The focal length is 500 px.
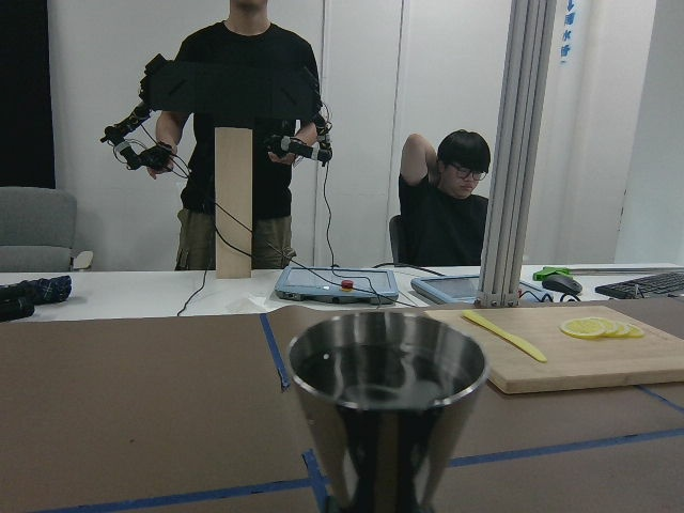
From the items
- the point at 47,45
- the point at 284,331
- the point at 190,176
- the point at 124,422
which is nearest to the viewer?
the point at 124,422

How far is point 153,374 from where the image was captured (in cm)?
54.7

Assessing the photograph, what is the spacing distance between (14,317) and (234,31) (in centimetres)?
110.9

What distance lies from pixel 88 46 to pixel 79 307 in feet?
5.716

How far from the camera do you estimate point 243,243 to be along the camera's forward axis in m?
1.340

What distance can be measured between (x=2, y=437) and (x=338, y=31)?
2.494 meters

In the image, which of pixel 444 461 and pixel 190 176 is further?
pixel 190 176

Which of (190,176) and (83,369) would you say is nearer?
(83,369)

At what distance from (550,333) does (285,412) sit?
401mm

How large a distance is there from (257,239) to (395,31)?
1.560 m

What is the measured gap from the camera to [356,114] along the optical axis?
104.42 inches

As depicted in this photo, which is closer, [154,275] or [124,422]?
[124,422]

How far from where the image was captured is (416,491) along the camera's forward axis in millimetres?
203

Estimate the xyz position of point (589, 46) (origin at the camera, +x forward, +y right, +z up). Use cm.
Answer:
(255.9, 127.5, 110.1)

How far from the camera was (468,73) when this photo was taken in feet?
9.095

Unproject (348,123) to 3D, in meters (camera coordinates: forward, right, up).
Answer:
(2.653, 0.034, 0.726)

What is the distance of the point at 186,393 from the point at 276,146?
1054mm

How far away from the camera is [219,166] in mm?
1276

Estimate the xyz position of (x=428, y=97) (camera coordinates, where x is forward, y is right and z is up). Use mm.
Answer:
(2739, 471, 891)

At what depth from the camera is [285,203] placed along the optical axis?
5.630 ft

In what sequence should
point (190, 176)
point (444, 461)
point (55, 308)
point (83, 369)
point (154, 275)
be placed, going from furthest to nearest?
point (190, 176)
point (154, 275)
point (55, 308)
point (83, 369)
point (444, 461)

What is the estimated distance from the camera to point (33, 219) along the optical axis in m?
2.127

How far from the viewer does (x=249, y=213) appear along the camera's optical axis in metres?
1.330
